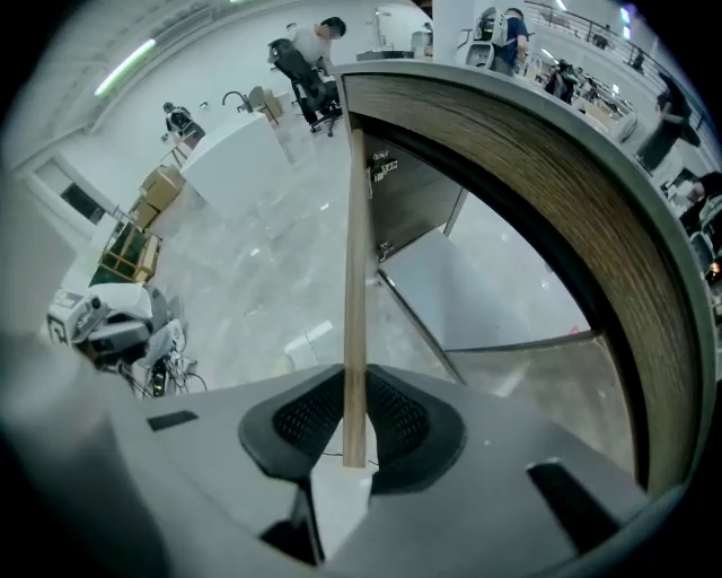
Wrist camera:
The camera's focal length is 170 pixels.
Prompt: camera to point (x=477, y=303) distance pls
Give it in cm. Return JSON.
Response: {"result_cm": 50.4}

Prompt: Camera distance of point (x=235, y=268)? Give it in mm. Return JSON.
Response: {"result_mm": 1024}

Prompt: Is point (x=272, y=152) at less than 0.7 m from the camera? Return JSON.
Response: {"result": false}

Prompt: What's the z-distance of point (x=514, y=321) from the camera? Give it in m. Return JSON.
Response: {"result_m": 0.459}

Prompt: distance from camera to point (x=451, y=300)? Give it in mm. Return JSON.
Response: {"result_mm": 522}

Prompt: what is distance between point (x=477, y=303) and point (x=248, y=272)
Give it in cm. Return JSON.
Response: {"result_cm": 121.3}

